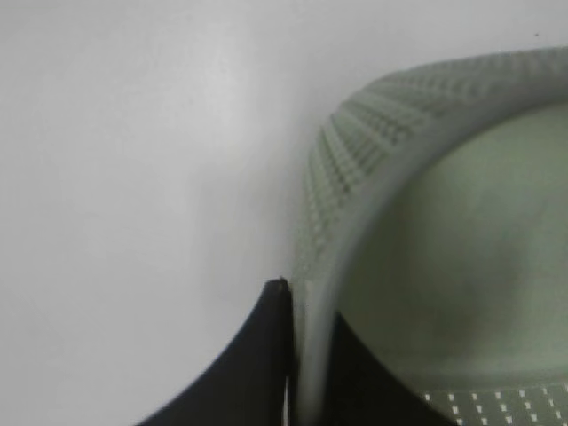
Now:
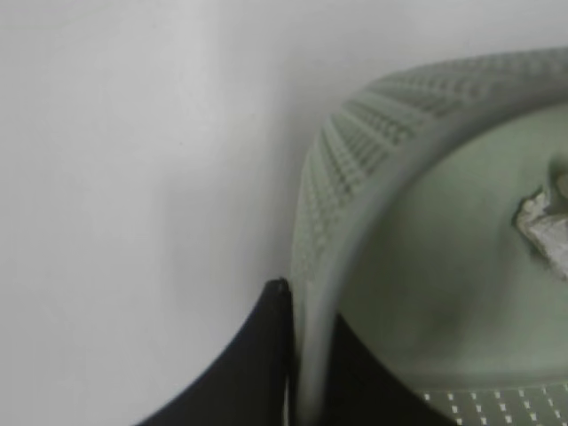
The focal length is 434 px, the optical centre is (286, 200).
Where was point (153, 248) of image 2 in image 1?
[183, 278]
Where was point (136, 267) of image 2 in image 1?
[168, 294]
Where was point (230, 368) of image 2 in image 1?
on the gripper
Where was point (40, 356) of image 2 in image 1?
[87, 370]
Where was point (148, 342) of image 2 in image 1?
[177, 358]
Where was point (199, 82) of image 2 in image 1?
[220, 146]
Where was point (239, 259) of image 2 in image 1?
[252, 287]
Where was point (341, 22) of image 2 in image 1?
[330, 99]
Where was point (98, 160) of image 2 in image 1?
[141, 207]
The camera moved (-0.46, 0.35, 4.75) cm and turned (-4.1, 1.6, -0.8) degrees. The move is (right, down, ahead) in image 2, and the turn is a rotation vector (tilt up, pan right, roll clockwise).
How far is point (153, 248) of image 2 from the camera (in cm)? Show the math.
Match in image 1: (183, 278)
Lens distortion: small
Without the rotation = (183, 278) rotated by (4.1, -1.6, 0.8) degrees = (170, 245)
Disparity in x = 170 - 153 = 17 px
Pixels from centre = 170 - 286 = -116 px
Depth = (focal length * move right - pixels from centre * move ahead) / disparity = (434 * (-0.46) - (-116) * 4.75) / 17 = (-199.64 - (-551)) / 17 = 351.36 / 17 = 20.7 cm
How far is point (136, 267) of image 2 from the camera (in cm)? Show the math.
Match in image 1: (168, 294)
Lens distortion: small
Without the rotation = (168, 294) rotated by (4.1, -1.6, 0.8) degrees = (155, 261)
Disparity in x = 155 - 136 = 19 px
Pixels from centre = 155 - 286 = -131 px
Depth = (focal length * move right - pixels from centre * move ahead) / disparity = (434 * (-0.46) - (-131) * 4.75) / 19 = (-199.64 - (-622.25)) / 19 = 422.61 / 19 = 22.2 cm
